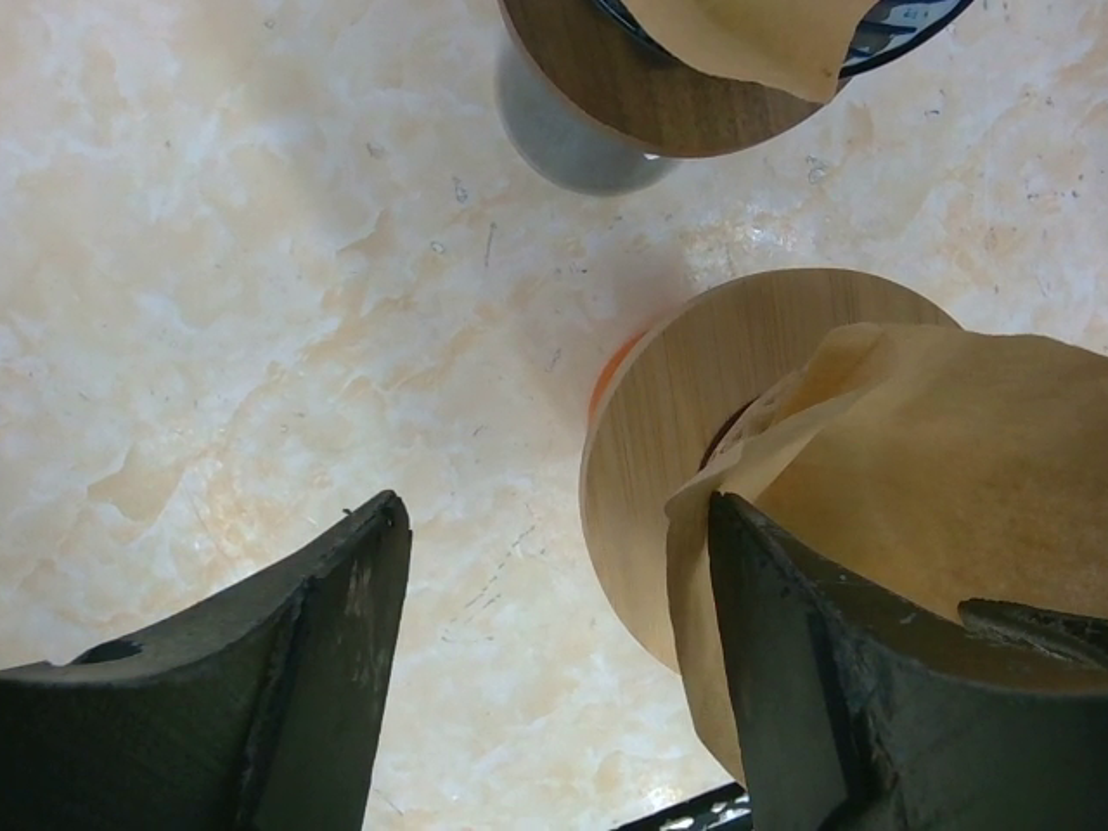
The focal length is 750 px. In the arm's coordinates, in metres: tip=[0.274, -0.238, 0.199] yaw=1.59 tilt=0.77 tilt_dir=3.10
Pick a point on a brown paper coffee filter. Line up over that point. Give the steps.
Brown paper coffee filter: pixel (985, 466)
Spot straight below the gripper: (535, 416)
Error right in the picture ≈ 0.091 m
Error up in the picture ≈ 0.007 m, after correcting for the viewing angle (in raw pixels, the point is below the landing spot)
Picture right, in the arm's axes = (cos(yaw), sin(yaw)) = (cos(1.59), sin(1.59)) = (-0.019, 1.000)
Picture up, in the arm's axes = (-sin(yaw), cos(yaw)) = (-1.000, -0.019)
Move = error right × picture right + error up × picture up = 0.091 × (-0.019, 1.000) + 0.007 × (-1.000, -0.019) = (-0.009, 0.091) m
Target = tip + move = (0.274, -0.238) + (-0.009, 0.091) = (0.265, -0.147) m
Length of the move = √((-0.009)² + 0.091²) = 0.091 m
Already lined up (within 0.02 m)? 0.091 ≥ 0.02, so no
